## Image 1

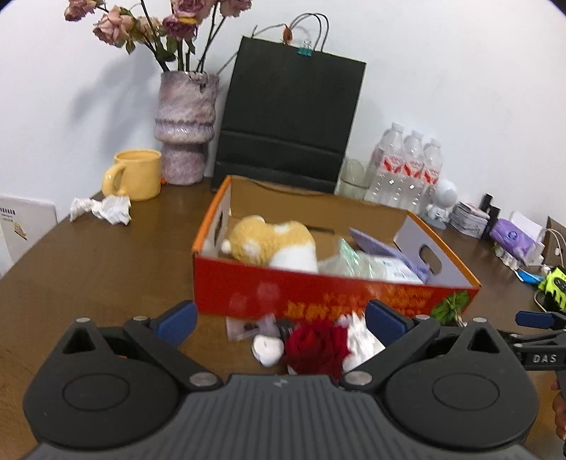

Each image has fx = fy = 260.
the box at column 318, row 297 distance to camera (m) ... 0.24
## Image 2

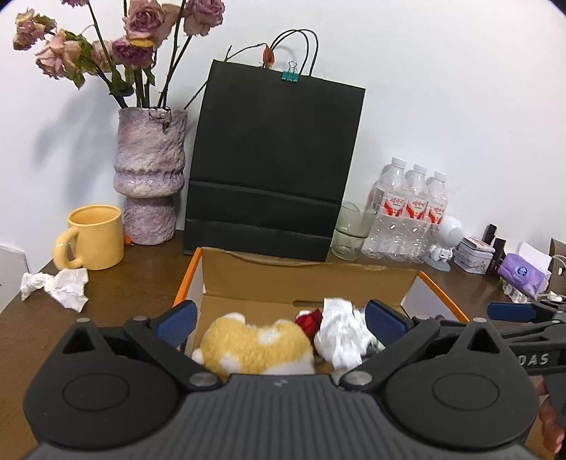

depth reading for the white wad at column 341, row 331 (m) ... 0.21
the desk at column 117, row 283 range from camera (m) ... 0.32
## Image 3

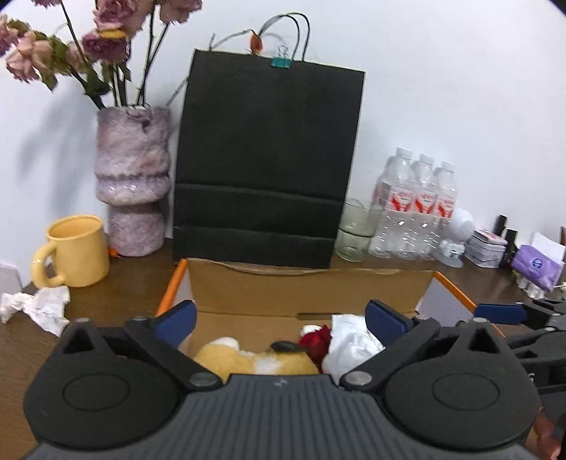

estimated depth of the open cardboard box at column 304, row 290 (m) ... 0.30
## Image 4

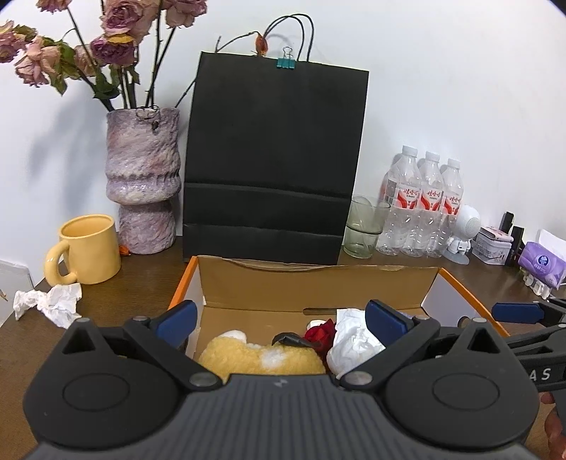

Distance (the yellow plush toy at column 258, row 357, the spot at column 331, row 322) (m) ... 0.09
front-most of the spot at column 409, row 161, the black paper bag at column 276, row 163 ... black paper bag at column 276, row 163
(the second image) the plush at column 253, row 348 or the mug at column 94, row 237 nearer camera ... plush
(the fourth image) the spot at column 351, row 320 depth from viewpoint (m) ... 0.21
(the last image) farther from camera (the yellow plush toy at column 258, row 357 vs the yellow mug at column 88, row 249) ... yellow mug
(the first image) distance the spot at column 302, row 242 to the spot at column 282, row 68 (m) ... 0.36
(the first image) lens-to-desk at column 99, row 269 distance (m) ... 0.26
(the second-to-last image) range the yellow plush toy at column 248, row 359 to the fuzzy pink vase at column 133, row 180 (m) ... 0.30
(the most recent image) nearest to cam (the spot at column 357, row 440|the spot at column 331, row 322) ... spot at column 357, row 440
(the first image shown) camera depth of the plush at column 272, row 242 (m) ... 0.30
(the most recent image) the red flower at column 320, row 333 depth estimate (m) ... 0.23
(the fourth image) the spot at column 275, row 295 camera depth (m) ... 0.31
